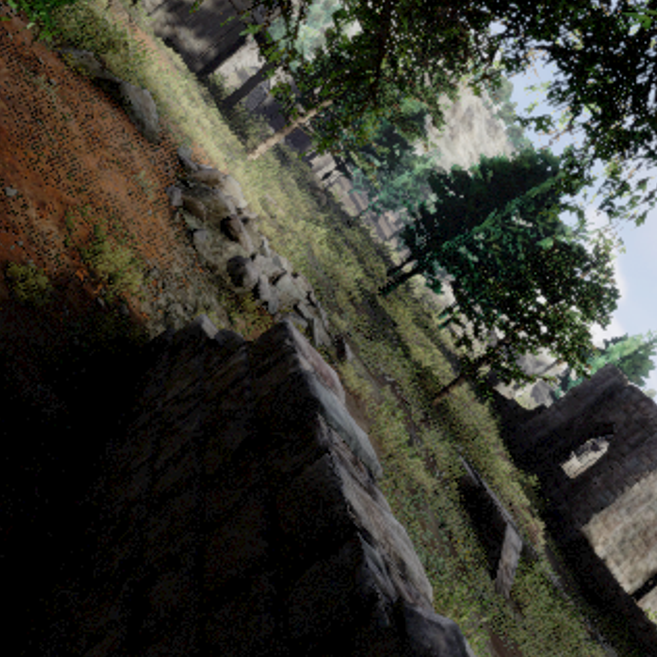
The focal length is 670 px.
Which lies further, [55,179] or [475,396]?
[475,396]

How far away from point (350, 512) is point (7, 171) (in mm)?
6468

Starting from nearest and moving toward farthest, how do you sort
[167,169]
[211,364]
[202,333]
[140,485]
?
[140,485], [211,364], [202,333], [167,169]

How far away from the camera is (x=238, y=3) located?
85.4ft

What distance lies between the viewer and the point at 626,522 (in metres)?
26.8

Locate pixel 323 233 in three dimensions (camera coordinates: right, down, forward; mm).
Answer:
(-138, -3646, 24423)

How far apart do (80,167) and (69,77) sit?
2.77 metres

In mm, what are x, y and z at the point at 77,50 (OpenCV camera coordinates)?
(-4644, -5215, 12042)

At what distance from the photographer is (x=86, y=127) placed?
10.2m

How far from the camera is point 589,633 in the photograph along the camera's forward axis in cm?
2019

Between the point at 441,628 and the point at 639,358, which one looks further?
the point at 639,358

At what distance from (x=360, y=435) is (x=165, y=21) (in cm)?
2567

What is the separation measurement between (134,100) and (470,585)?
38.1 feet

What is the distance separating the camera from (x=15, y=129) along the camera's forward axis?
8.49m

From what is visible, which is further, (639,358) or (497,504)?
(639,358)

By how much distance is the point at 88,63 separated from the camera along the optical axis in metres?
11.9

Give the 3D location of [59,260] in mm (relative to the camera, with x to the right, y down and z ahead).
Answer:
(-3062, -852, 7901)

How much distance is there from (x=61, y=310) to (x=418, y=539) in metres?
8.11

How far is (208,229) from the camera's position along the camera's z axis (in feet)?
41.8

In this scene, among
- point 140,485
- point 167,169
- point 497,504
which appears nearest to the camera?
point 140,485

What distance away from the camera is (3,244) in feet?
23.6

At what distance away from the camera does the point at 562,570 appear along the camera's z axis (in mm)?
23410

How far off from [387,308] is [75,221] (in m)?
20.4
